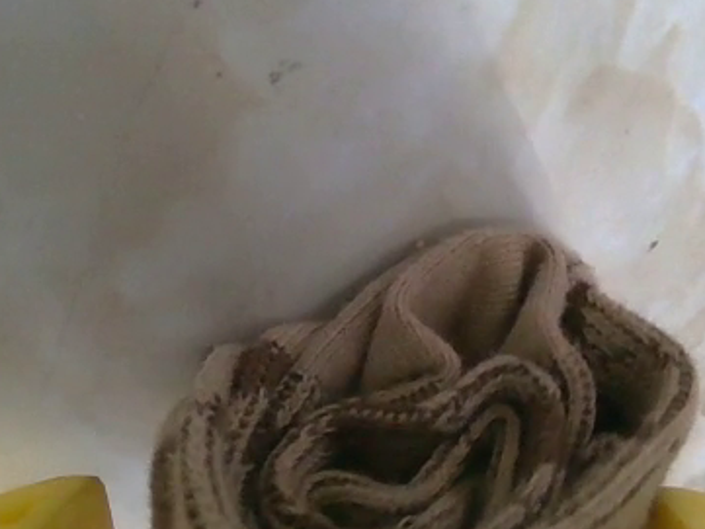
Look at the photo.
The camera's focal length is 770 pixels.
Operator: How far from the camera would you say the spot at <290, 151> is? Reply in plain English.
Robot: Its depth is about 8 cm.
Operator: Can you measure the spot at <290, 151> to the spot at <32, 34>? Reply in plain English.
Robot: 3 cm
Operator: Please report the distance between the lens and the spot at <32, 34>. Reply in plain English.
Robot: About 6 cm from the camera.
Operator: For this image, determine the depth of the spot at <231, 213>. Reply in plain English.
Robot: Approximately 8 cm.
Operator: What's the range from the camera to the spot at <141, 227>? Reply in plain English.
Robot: About 8 cm from the camera.
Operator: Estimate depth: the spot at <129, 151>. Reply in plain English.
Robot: 7 cm.
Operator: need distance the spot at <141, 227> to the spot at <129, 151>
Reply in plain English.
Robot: 1 cm
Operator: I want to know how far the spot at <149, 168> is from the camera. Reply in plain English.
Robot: Approximately 8 cm.
